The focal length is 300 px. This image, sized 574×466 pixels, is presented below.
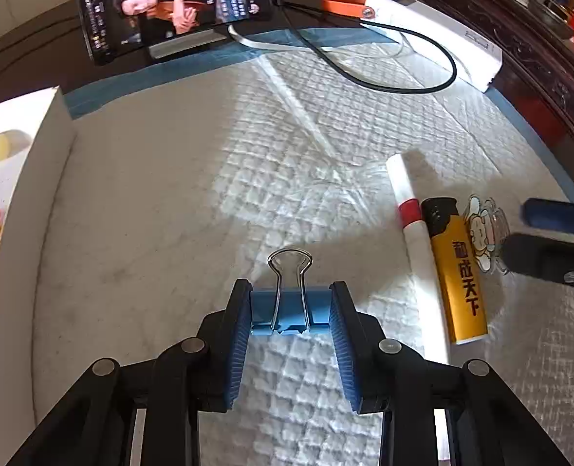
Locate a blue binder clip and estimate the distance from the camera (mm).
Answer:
(290, 310), 113 mm

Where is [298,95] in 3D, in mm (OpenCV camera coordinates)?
(7, -91, 184)

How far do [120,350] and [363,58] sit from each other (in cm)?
26.6

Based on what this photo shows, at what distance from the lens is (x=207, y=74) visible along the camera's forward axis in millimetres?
189

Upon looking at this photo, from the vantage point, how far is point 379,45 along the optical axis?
232mm

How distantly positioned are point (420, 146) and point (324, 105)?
0.068m

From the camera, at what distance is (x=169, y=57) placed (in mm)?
191

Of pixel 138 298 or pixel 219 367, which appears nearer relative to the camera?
pixel 219 367

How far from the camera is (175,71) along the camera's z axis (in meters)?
0.186

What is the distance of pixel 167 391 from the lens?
0.060 m

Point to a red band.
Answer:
(410, 211)

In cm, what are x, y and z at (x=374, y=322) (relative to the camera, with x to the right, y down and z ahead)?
(2.8, 2.9, 9.2)

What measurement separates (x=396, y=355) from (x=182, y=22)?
25.5cm

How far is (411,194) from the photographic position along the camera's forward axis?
0.149 meters

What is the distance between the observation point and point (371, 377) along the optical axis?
0.233ft

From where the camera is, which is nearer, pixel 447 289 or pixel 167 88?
pixel 447 289

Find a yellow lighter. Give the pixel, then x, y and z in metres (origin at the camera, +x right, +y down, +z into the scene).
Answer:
[456, 271], at (0.081, 0.019, 0.127)

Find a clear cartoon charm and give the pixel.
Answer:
(485, 231)

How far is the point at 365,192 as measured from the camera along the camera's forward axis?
0.156 metres

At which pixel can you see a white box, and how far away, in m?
(49, 173), 0.127 m

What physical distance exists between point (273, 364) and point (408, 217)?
9.6cm

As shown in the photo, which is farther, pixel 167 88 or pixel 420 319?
pixel 167 88

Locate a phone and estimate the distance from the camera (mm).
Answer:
[176,1], 172 mm
